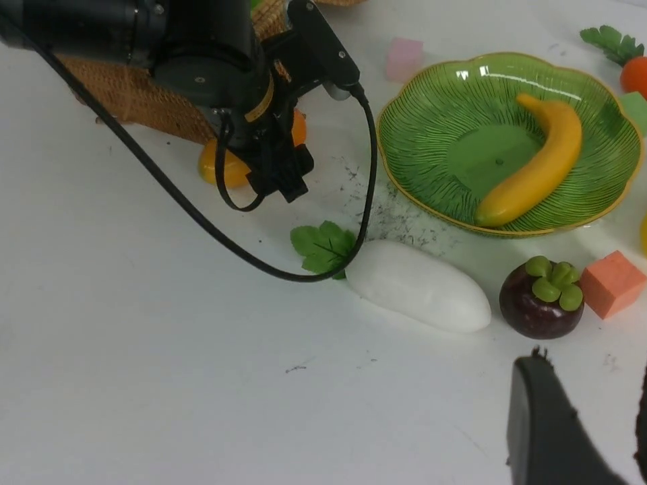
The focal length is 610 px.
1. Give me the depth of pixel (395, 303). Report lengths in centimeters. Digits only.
49.8
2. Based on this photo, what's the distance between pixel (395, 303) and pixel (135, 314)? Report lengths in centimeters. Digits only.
23.1
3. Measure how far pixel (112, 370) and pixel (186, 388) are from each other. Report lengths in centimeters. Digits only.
6.7
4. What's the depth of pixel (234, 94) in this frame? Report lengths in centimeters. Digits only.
40.0
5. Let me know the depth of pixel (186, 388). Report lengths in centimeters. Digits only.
50.0
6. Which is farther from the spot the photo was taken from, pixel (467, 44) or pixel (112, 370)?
pixel (467, 44)
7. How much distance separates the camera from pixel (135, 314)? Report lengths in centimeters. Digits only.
54.9
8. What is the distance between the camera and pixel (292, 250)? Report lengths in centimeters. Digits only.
57.6
